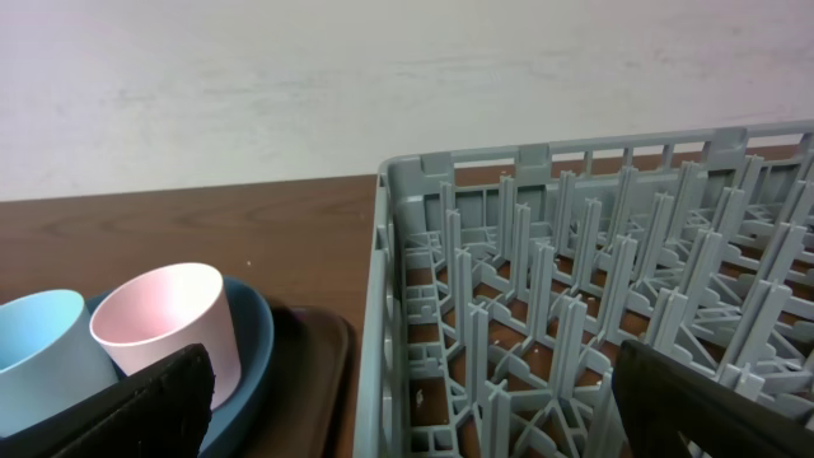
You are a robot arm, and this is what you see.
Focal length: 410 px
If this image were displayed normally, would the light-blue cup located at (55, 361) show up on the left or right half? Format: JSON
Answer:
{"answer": "left"}
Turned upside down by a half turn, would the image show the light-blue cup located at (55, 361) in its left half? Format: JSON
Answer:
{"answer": "no"}
